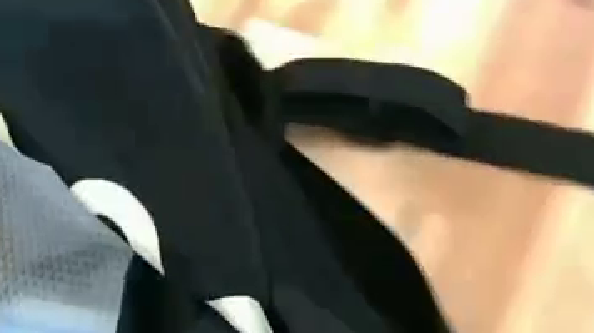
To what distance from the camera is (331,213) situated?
24.8cm

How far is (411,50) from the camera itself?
0.960ft

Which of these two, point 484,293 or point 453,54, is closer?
point 484,293

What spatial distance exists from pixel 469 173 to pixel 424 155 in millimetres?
22

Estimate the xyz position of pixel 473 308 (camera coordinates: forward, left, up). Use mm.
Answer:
(242, -75, -62)

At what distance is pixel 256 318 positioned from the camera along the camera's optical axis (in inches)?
3.33

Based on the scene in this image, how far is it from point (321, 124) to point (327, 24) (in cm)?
6.5

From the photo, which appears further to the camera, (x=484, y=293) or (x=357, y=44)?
(x=357, y=44)

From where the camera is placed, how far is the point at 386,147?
0.272 m

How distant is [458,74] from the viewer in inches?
11.27

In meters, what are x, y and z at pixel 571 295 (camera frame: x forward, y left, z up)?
(0.244, -0.115, -0.055)

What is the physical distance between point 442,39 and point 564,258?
121 mm

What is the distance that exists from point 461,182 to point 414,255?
0.137 feet

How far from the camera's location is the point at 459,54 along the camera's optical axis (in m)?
0.290

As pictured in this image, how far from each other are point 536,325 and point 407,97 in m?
0.112

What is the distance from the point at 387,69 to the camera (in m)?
0.265

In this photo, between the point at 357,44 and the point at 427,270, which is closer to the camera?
the point at 427,270

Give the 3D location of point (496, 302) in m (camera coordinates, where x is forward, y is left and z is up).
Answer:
(0.243, -0.084, -0.059)

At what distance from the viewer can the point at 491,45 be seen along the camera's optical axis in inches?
11.48

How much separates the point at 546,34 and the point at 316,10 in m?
0.114

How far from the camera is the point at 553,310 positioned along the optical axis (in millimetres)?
241
